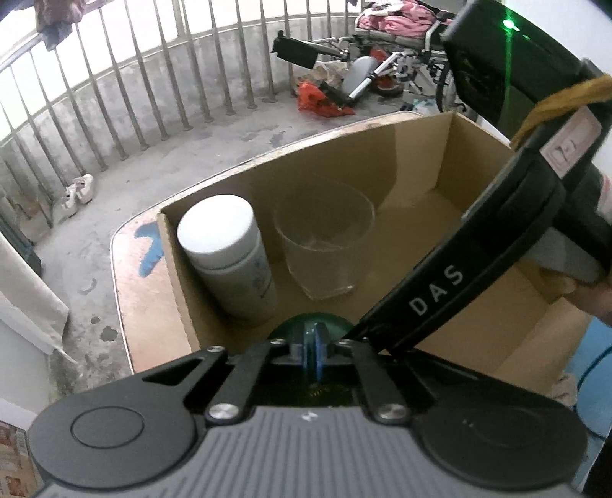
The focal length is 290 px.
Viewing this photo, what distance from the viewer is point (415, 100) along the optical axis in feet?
4.063

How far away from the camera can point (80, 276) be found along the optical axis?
88.8 centimetres

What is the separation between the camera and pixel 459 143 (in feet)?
0.932

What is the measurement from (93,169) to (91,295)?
3.463ft

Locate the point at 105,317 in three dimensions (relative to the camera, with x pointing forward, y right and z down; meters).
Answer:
(0.774, -0.705, 0.198)

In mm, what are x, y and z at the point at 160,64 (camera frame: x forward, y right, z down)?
(1181, -868, -1137)

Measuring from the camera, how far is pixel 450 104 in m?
1.284

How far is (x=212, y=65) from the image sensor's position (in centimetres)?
135.4

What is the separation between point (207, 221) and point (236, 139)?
4.694ft

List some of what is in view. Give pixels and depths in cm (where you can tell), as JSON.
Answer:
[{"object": "white bottle", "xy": [226, 253], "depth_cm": 16.1}, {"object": "cardboard box", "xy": [417, 153], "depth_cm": 28.5}, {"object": "clear glass cup", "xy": [325, 241]}, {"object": "table", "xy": [145, 291], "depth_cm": 27.0}, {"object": "green ball", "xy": [288, 330]}]

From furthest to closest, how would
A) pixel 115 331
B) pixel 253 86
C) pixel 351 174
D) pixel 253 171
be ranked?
pixel 253 86, pixel 115 331, pixel 351 174, pixel 253 171

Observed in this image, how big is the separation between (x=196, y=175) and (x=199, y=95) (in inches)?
27.15

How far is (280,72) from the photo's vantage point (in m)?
1.583

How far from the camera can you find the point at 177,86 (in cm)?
134.1

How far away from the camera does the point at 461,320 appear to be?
0.236 meters

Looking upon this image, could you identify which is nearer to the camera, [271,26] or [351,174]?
[351,174]

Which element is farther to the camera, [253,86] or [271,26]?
[253,86]

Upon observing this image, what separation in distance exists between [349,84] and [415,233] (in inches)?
41.21
